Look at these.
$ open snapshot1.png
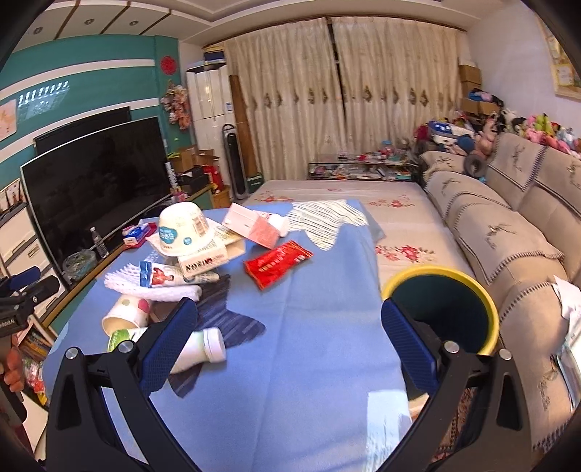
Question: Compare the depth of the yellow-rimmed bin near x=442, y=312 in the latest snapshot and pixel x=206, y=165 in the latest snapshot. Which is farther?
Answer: pixel x=206, y=165 in the latest snapshot

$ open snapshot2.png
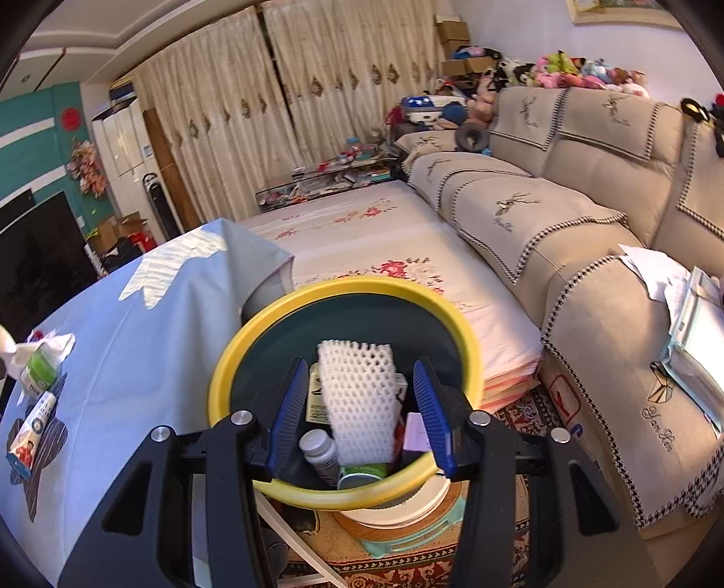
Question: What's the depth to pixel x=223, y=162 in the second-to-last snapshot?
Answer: 2.49 m

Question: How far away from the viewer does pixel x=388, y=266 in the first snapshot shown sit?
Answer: 1.10 m

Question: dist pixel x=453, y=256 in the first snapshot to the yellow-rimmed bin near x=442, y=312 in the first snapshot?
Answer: 0.94 m

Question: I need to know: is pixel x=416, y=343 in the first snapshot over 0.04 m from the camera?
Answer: yep

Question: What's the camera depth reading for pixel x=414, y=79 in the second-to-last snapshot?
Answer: 1.82 m

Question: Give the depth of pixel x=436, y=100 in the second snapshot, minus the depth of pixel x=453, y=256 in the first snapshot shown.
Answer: 0.64 m

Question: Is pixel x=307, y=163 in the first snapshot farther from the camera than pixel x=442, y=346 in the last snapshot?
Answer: yep

